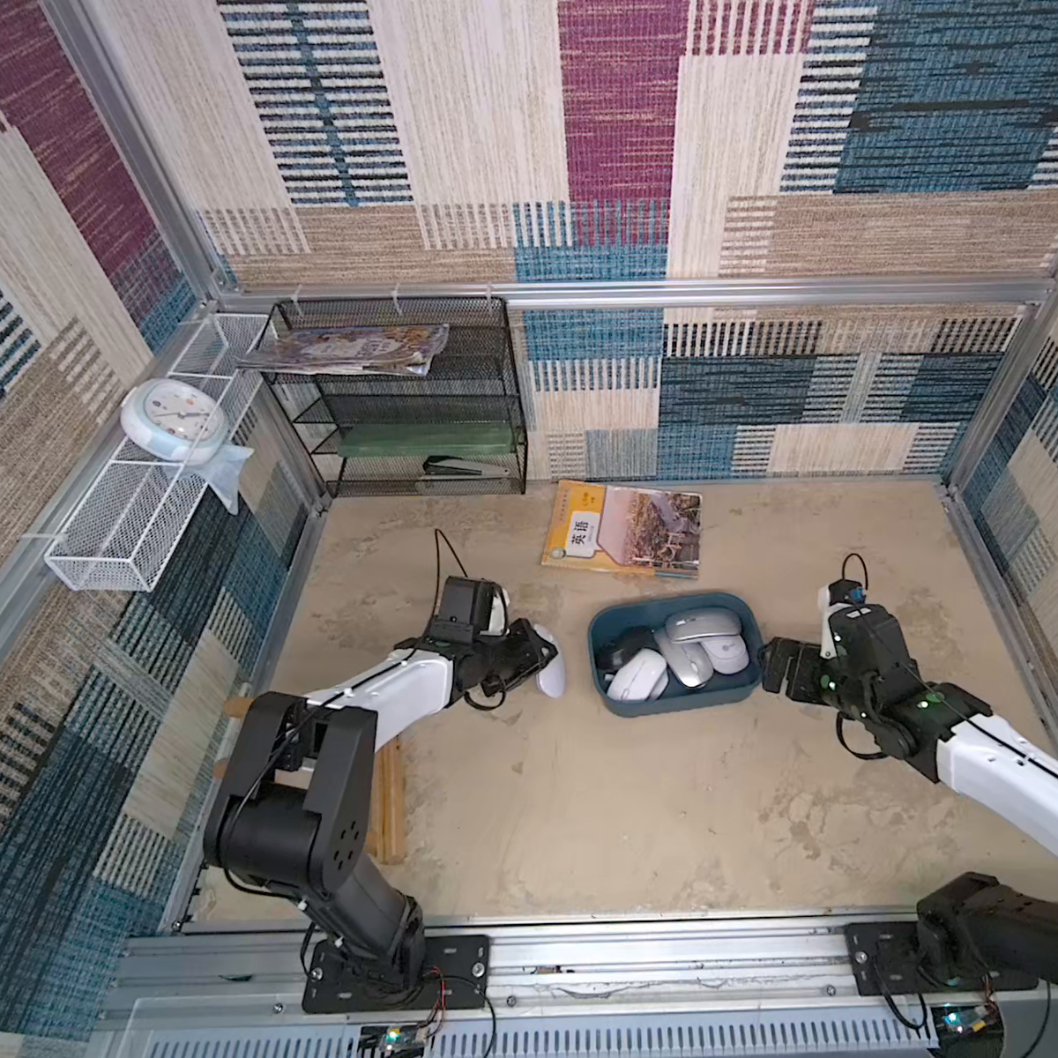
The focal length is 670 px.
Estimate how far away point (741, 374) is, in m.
1.095
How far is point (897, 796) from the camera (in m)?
0.871
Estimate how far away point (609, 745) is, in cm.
92.3
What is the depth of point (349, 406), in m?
1.117
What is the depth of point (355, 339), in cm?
93.5
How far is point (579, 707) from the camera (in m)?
0.951
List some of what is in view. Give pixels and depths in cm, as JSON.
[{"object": "white round clock", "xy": [167, 420], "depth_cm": 76.1}, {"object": "magazine on shelf", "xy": [407, 349], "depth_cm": 88.7}, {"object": "silver grey computer mouse", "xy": [692, 626], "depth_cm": 99.2}, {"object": "black stapler", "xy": [435, 465], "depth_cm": 111.2}, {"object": "black mesh desk shelf", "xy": [425, 398], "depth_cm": 112.9}, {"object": "yellow English textbook", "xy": [641, 531], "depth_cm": 114.5}]
